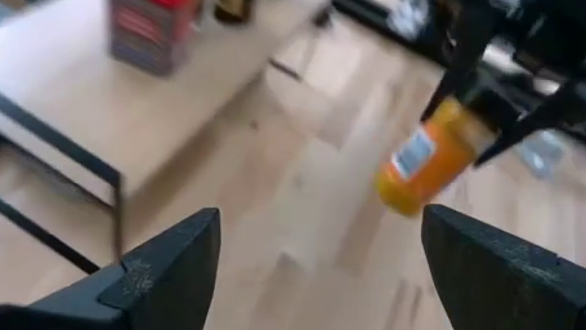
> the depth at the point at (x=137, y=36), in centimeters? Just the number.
33.2
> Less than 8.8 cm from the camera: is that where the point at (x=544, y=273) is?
yes
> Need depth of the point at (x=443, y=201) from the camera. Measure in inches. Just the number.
22.6
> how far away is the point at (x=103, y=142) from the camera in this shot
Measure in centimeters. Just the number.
30.3
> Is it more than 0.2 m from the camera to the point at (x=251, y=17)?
yes
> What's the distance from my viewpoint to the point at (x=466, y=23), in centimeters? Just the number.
28.5
